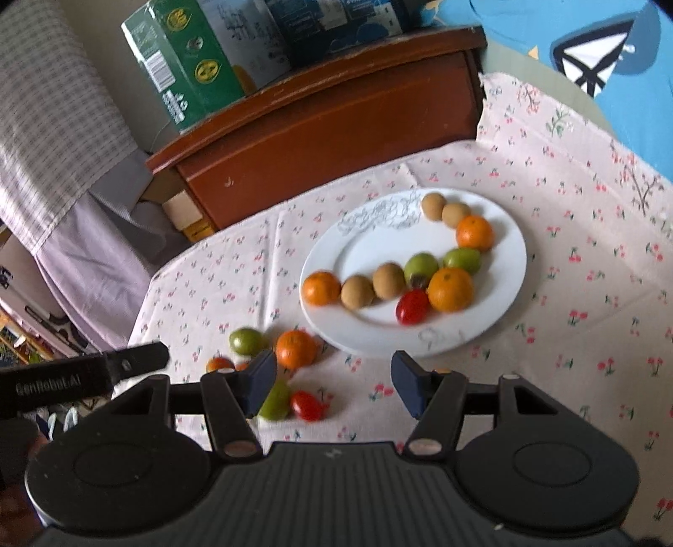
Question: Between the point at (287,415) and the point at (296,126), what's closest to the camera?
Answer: The point at (287,415)

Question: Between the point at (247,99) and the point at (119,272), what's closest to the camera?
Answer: The point at (247,99)

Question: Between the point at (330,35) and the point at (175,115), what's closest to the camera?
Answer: The point at (175,115)

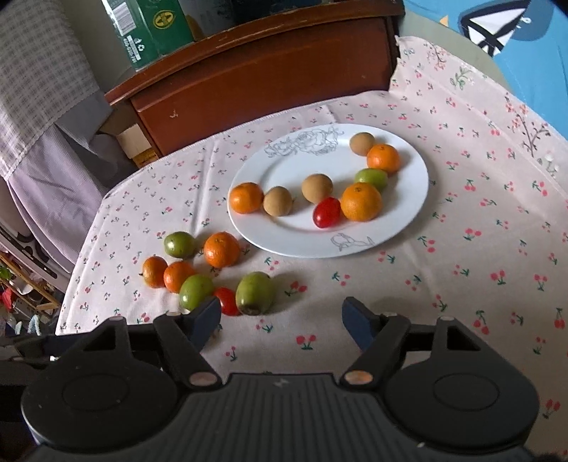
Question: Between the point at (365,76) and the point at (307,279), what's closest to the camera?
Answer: The point at (307,279)

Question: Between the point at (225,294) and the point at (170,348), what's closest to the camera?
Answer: The point at (170,348)

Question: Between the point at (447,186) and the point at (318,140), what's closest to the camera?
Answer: The point at (447,186)

